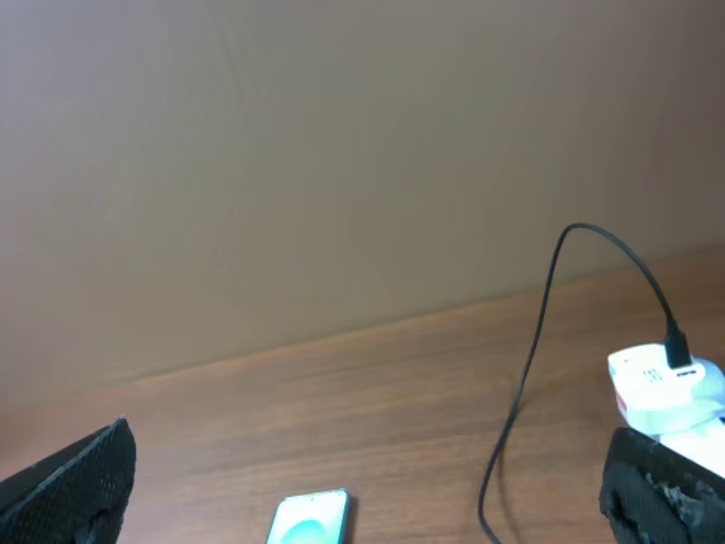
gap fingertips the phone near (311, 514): 0.362 m
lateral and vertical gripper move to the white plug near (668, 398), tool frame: right 0.205 m / down 0.148 m
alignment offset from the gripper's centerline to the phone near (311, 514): left 0.050 m / down 0.286 m
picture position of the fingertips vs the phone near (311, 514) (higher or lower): higher
